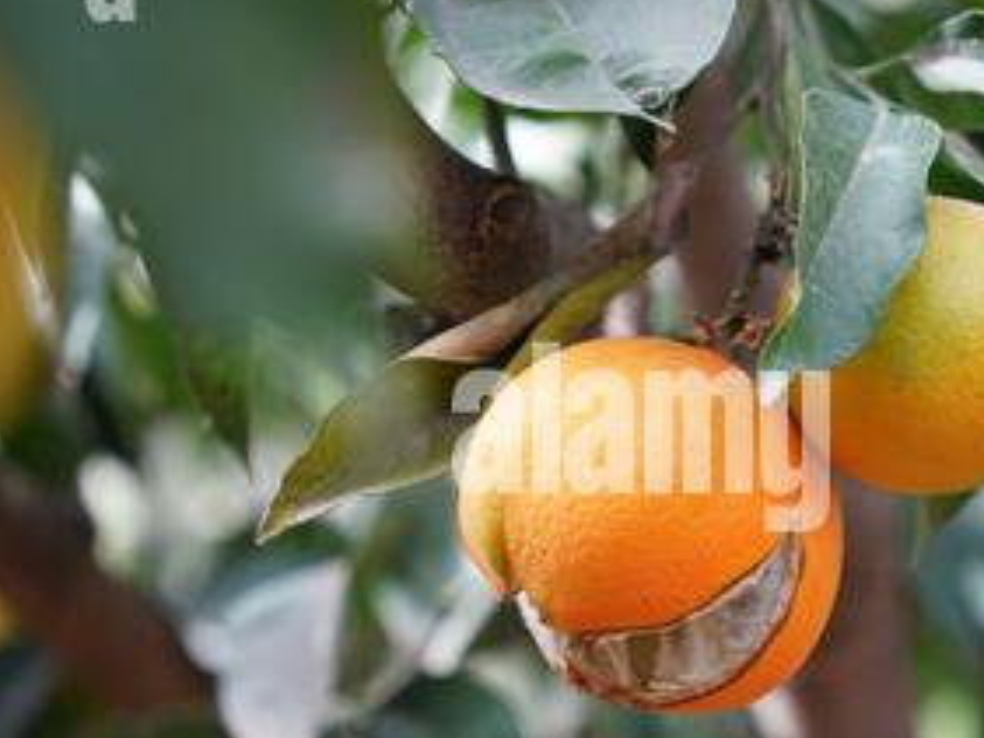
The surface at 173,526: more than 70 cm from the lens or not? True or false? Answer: True
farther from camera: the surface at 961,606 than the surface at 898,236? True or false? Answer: True
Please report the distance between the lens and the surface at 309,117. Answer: 46.2 cm
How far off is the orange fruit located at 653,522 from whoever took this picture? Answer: 65.5 cm
